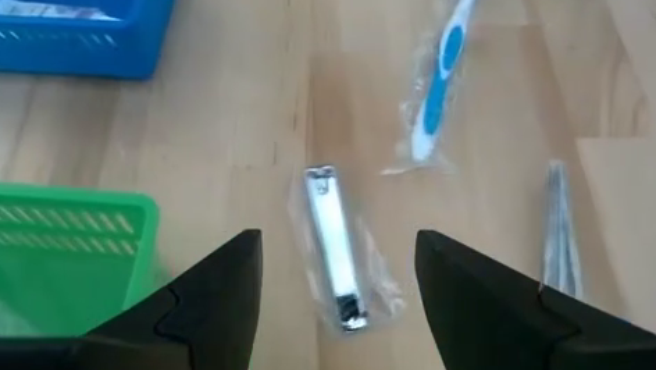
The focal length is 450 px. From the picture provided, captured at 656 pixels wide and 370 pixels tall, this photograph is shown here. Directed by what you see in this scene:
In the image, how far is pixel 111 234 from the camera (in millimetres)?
181

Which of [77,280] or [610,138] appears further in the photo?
[610,138]

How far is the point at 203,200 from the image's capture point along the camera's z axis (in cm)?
22.3

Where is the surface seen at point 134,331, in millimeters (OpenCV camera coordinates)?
(-26, 20, 60)

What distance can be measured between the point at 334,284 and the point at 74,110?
0.567 ft

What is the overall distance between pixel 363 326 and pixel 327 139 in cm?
9.6

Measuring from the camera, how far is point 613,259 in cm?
21.9

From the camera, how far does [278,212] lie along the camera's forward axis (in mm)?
222

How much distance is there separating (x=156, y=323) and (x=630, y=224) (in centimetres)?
23.7

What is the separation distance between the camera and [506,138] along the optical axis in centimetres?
24.4

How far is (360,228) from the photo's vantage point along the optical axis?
219 mm

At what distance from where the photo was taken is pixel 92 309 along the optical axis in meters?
0.198

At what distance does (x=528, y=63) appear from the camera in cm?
26.5

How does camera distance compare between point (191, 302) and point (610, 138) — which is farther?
point (610, 138)

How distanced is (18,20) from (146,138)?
8.0 cm

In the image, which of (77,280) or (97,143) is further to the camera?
(97,143)

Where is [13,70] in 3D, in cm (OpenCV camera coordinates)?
(-18.1, -6.6, 24.4)

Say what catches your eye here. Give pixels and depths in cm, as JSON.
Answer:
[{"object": "silvery nail clipper", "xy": [334, 251], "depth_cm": 20.7}, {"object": "wooden worktop", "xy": [631, 130], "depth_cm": 24.9}]
